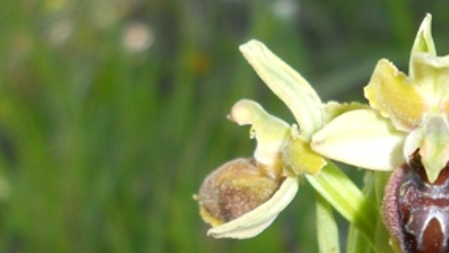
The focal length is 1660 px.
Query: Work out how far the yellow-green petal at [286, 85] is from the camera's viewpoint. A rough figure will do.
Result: about 6 in
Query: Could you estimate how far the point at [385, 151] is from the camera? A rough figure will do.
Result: about 6 in
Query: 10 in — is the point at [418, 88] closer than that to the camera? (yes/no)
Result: yes
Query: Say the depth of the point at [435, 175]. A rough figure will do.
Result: about 6 in
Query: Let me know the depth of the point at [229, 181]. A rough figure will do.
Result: about 6 in
